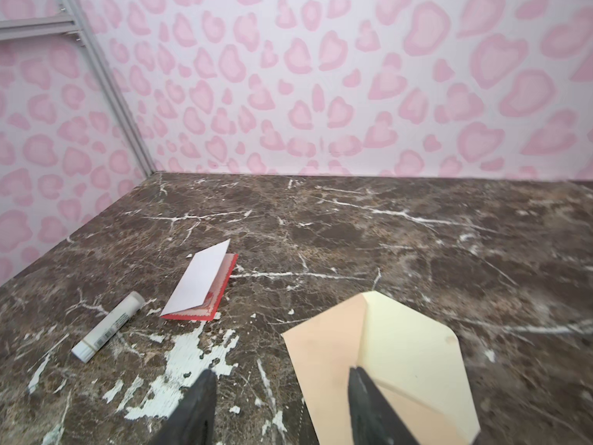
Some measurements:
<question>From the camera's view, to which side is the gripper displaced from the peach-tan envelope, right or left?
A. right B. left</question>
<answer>B. left</answer>
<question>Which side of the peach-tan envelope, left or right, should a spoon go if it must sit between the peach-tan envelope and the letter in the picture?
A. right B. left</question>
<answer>B. left</answer>
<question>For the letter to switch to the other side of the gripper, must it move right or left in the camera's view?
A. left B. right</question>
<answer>B. right</answer>
